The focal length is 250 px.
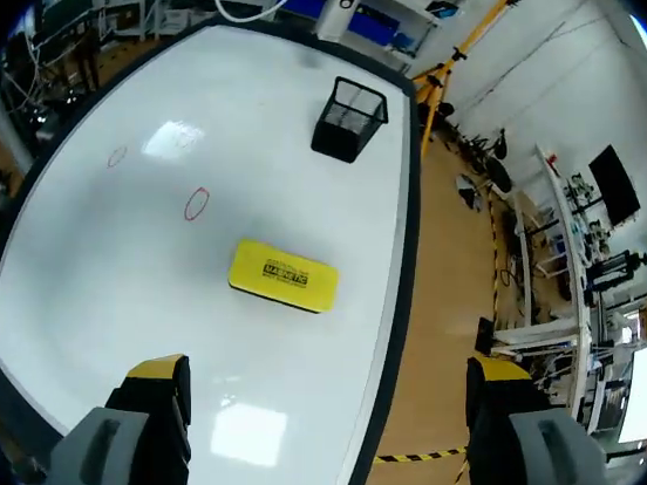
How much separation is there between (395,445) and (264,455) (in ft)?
3.93

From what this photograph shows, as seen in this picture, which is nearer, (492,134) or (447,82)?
(447,82)

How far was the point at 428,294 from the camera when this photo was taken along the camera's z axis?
1.31m

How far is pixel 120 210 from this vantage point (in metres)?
0.22

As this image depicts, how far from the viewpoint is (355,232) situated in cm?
32.0

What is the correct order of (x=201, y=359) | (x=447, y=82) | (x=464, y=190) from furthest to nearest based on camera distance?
(x=464, y=190) → (x=447, y=82) → (x=201, y=359)

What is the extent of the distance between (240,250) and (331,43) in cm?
66.6

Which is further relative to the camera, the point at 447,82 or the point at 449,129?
the point at 449,129

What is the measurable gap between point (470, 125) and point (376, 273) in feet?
8.62

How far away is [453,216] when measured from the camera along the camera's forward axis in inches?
64.75

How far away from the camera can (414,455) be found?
3.031 ft

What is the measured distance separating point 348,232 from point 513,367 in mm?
262

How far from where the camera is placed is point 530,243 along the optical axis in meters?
2.02

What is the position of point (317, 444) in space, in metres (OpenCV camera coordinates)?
(-0.009, 0.223, 0.206)

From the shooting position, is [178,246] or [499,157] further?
[499,157]

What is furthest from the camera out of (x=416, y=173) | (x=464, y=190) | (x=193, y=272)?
(x=464, y=190)

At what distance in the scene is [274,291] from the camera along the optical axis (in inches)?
9.16

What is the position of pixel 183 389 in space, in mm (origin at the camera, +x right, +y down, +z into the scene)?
(-55, 56, 71)

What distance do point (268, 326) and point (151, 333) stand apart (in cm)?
12.9

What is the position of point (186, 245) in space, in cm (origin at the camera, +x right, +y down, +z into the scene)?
(-15.0, 0.2, 24.2)

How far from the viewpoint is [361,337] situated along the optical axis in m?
0.27

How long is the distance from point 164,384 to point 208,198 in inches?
9.70

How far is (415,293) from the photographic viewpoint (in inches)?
50.63
